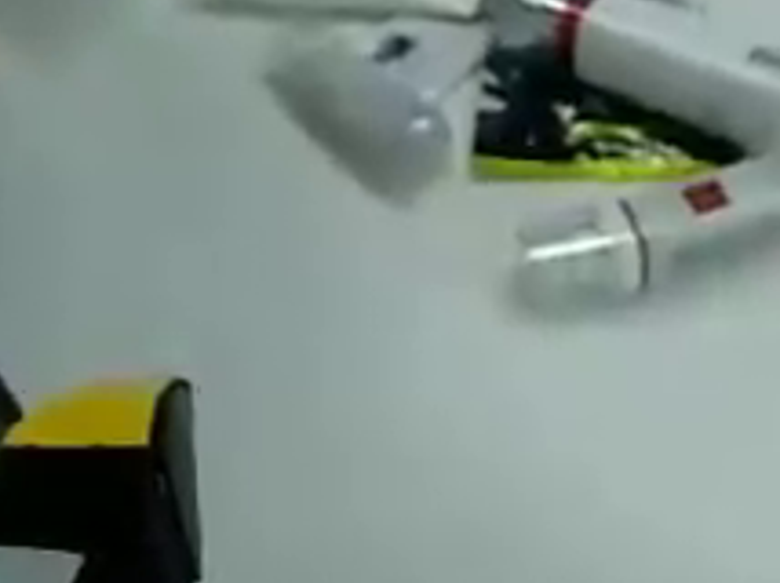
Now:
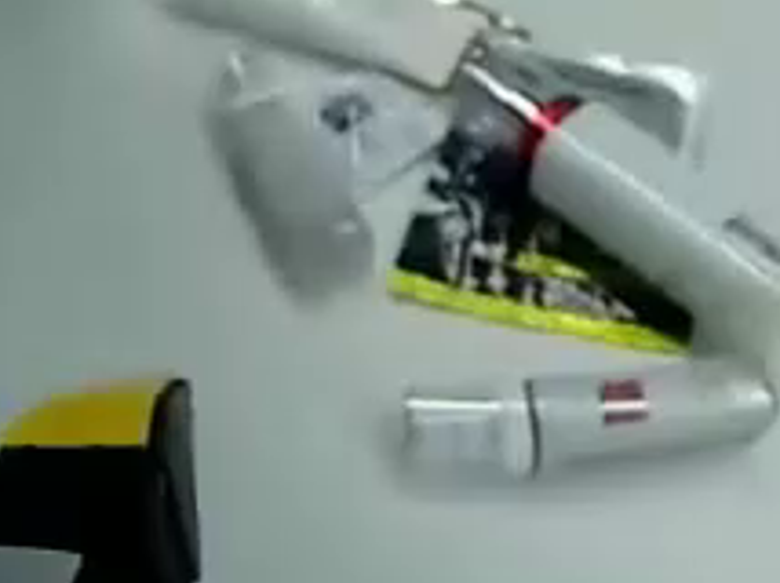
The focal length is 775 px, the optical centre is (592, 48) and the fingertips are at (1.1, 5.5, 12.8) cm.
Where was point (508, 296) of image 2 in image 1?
[577, 158]
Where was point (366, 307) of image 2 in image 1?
[454, 192]
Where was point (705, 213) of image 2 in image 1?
[728, 52]
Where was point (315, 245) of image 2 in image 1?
[395, 151]
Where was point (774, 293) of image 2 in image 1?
out of view
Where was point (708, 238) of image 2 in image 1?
[738, 70]
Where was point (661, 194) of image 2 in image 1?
[689, 45]
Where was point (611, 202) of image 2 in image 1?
[649, 62]
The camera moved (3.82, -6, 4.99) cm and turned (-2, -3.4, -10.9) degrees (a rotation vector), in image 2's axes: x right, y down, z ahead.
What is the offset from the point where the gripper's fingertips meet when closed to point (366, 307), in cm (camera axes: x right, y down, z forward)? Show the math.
Match in image 1: (454, 192)
Lens distortion: too large to triangulate
Estimated depth ≈ 27.7 cm
Right of the camera ≈ -8.7 cm
Down from the camera ≈ 10.0 cm
From the fingertips = (right, down, depth) - fingertips = (-8.7, 10.0, 27.7) - (1.1, 5.5, 12.8) = (-9.8, 4.5, 14.9) cm
Between the fingers? no
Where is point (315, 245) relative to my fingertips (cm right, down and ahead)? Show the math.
Match in image 1: (395, 151)
Lens distortion: too large to triangulate
Estimated depth ≈ 29.0 cm
Right of the camera ≈ -11.1 cm
Down from the camera ≈ 8.0 cm
From the fingertips = (right, down, depth) - fingertips = (-11.1, 8.0, 29.0) - (1.1, 5.5, 12.8) = (-12.2, 2.5, 16.2) cm
Between the fingers? no
